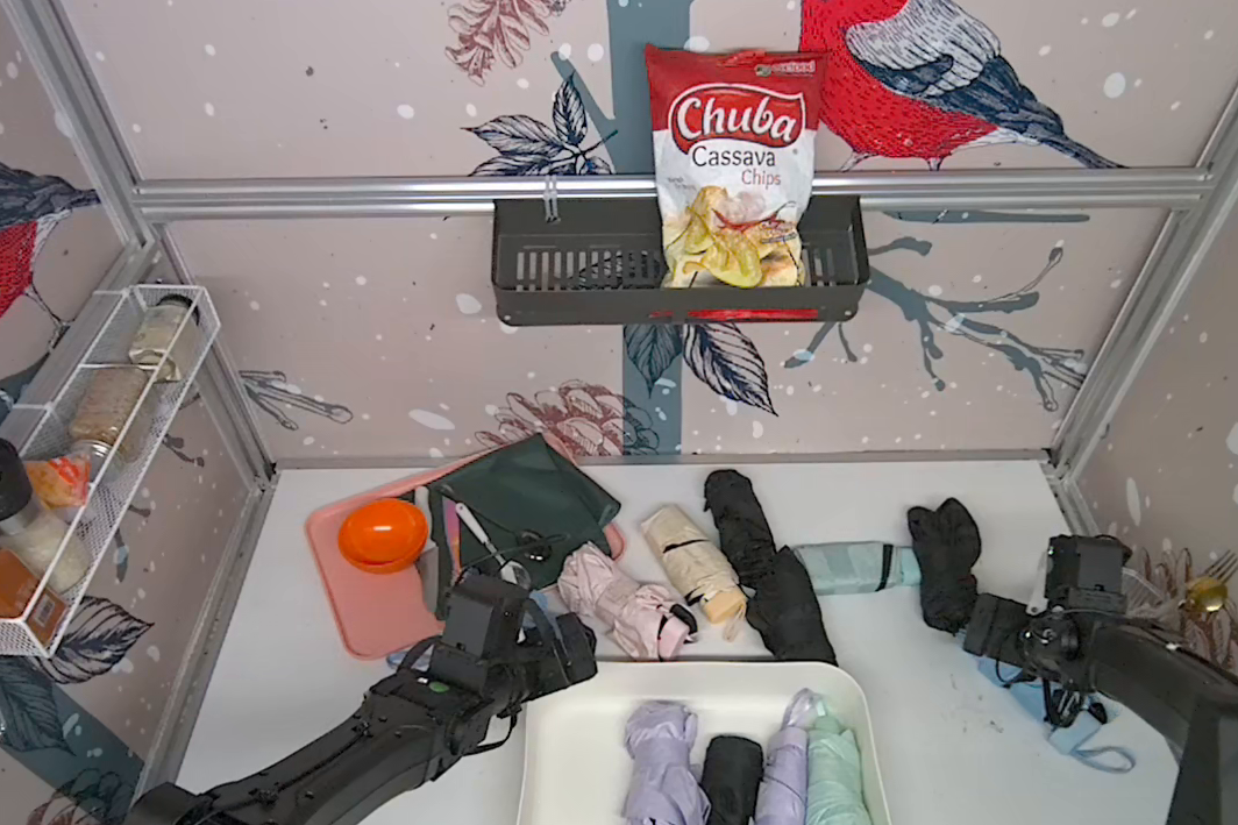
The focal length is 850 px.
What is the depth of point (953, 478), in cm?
121.3
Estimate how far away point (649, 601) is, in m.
1.00
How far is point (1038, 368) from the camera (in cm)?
119.5
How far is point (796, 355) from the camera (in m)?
1.17
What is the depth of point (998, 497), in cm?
121.3
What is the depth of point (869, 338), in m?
1.15
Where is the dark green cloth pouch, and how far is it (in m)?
(528, 489), 1.196 m
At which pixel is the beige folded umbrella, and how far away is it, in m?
(688, 560), 1.070 m
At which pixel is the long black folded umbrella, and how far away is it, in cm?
(783, 611), 101.0 cm
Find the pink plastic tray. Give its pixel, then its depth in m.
(370, 610), 1.076 m
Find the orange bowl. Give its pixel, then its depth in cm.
(385, 537), 110.3 cm
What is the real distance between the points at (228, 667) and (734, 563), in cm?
63.6
